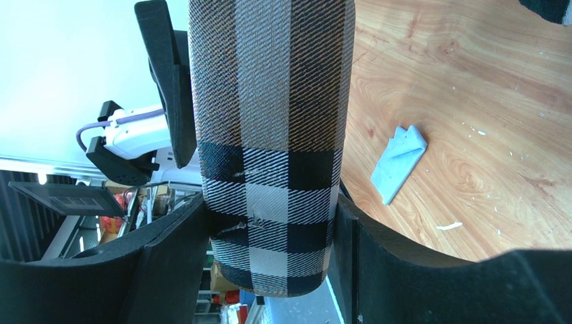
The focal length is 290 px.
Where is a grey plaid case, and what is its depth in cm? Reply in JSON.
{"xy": [270, 47], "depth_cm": 9.5}
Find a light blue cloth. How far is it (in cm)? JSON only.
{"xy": [406, 148], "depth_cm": 39.1}
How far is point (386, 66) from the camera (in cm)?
47.2
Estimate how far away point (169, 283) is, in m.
0.088
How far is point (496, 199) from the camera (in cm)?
27.6
